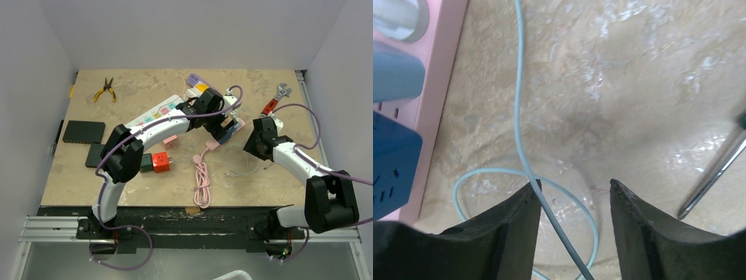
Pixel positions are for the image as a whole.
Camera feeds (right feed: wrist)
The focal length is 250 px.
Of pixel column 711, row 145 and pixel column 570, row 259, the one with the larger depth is pixel column 570, row 259.
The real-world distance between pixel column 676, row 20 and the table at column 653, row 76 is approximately 1.4 in.
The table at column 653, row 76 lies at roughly 6.2 in from the camera.
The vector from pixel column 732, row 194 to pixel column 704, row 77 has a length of 3.2 in.
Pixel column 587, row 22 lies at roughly 6.3 in from the camera.
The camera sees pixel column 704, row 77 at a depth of 5.9 in.
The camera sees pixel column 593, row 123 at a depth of 6.9 in.
